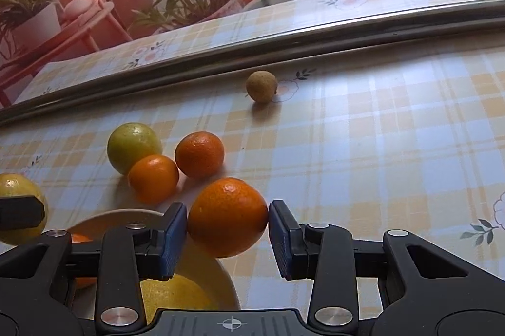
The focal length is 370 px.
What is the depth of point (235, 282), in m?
0.206
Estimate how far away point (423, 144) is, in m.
0.221
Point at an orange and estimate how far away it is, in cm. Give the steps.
Position in the image: (226, 218)
Edge pixels: (202, 247), (253, 188)
Size in the image = sqrt((253 - 202)**2 + (247 - 188)**2) = 78 px
Physical size ~ 3.0 cm
Distance from the camera = focal length * physical size / size in the image = 370 * 3.0 / 78 = 14.2 cm
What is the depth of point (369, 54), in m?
0.308
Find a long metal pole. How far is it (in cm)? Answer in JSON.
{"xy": [478, 16], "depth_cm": 25.6}
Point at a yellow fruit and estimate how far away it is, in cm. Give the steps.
Position in the image: (134, 141)
Edge pixels: (108, 159), (154, 131)
Size in the image = sqrt((154 - 108)**2 + (159 - 131)**2) = 54 px
Physical size ~ 4.5 cm
Distance from the camera = focal length * physical size / size in the image = 370 * 4.5 / 54 = 30.8 cm
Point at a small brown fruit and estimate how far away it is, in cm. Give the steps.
Position in the image: (262, 84)
Edge pixels: (261, 70), (261, 102)
Size in the image = 102 - 70 = 32 px
Physical size ~ 2.7 cm
Distance from the camera = focal length * physical size / size in the image = 370 * 2.7 / 32 = 31.2 cm
